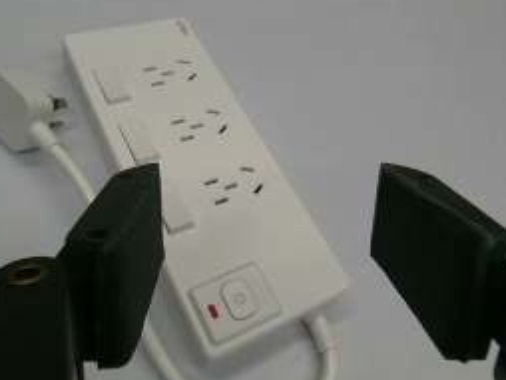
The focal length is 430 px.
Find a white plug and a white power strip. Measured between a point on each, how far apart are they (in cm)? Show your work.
White plug: at (20, 108), depth ≈ 22.5 cm
White power strip: at (252, 267), depth ≈ 21.4 cm
Gap in the image plane ≈ 14.5 cm
Depth gap = 22.5 - 21.4 = 1.1 cm
Total distance = √(gap in the image plane² + depth gap²) = √(14.5² + 1.1²) = 14.5 cm
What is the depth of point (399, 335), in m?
0.24
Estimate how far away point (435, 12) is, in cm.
42.0
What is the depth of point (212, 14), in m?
0.34
